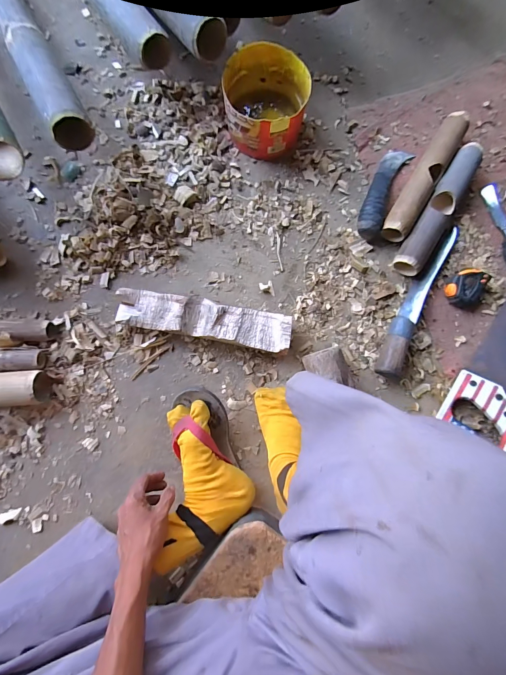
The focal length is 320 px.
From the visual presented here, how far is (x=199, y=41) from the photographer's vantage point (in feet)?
1.62

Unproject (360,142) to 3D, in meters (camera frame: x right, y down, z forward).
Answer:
(0.216, -0.395, 0.644)

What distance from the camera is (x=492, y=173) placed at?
2.102 ft

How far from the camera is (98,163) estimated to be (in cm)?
61.4

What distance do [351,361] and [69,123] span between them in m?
0.58

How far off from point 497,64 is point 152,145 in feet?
2.41

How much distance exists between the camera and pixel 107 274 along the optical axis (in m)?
0.59

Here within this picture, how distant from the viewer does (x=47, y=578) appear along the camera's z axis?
416mm

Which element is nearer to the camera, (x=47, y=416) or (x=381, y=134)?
(x=47, y=416)

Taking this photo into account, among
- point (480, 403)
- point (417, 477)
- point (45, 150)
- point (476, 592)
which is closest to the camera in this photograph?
point (476, 592)

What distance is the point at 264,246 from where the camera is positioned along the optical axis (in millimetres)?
617

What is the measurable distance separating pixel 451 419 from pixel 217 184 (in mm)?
604

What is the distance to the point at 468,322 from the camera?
0.60 meters

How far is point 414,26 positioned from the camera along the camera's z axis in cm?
68.0

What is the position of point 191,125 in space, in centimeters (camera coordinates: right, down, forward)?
(-12.1, -41.5, 62.5)

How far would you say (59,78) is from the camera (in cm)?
46.6

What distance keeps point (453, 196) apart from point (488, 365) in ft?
1.02

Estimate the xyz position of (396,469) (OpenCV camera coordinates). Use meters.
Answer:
(0.061, 0.057, 0.136)

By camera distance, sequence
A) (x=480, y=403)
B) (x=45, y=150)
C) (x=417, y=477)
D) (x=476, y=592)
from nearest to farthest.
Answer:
(x=476, y=592)
(x=417, y=477)
(x=480, y=403)
(x=45, y=150)

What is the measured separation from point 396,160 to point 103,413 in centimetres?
74.1

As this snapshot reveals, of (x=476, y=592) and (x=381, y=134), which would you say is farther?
(x=381, y=134)

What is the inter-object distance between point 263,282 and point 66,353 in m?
0.38

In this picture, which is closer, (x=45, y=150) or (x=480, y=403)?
(x=480, y=403)
